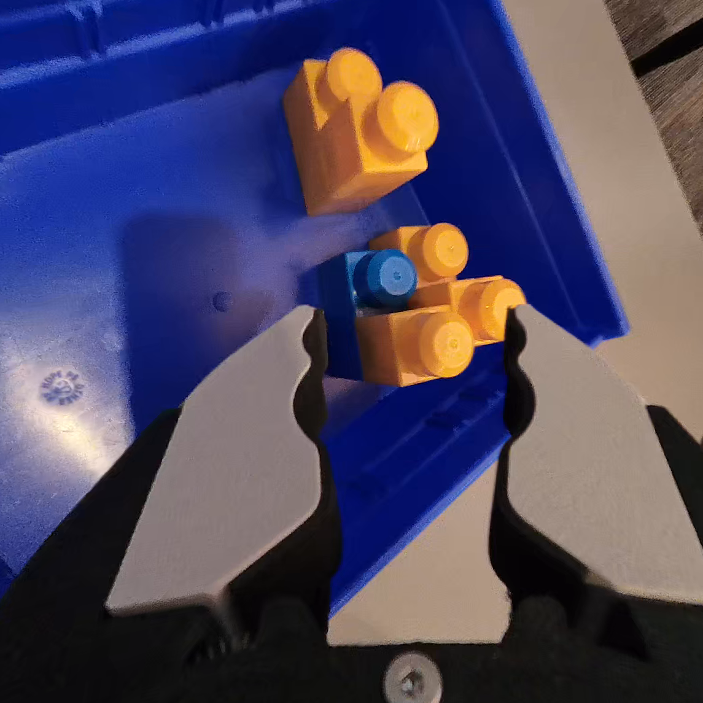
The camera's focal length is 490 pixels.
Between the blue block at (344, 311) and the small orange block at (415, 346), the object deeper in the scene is the blue block.
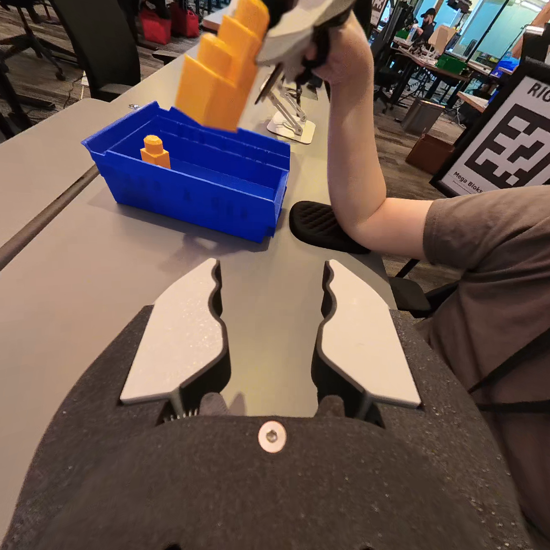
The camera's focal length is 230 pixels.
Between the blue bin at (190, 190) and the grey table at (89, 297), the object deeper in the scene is the blue bin.
